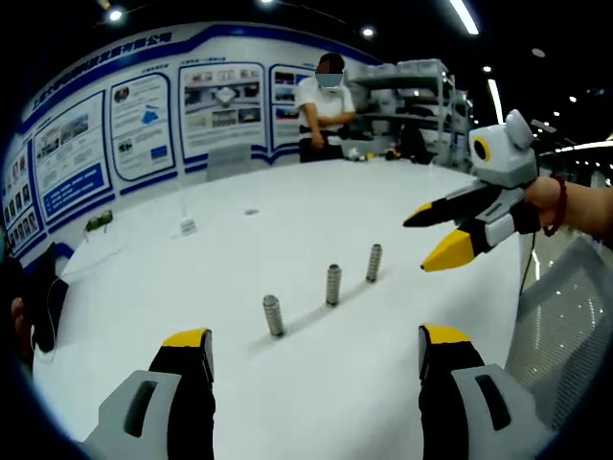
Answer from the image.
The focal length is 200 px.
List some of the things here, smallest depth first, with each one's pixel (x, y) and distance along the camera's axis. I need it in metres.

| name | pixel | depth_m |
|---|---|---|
| silver metal spring | [271, 305] | 0.177 |
| silver metal spring | [334, 273] | 0.219 |
| silver metal spring | [375, 256] | 0.265 |
| small white object | [188, 226] | 0.405 |
| gray mesh chair | [235, 160] | 1.596 |
| gray metal shelf | [399, 80] | 1.909 |

